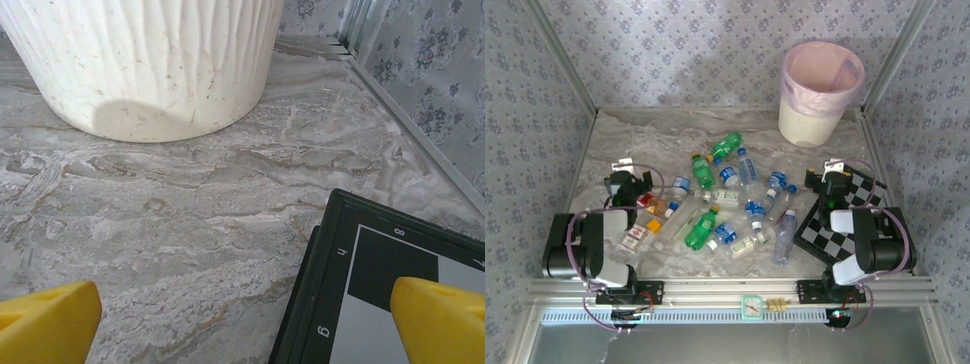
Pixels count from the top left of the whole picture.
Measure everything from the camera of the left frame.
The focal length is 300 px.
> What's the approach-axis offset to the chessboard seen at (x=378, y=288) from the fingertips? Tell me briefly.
About 0.031m along the axis.
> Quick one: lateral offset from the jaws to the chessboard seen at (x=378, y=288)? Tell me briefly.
Approximately 0.061m to the right.
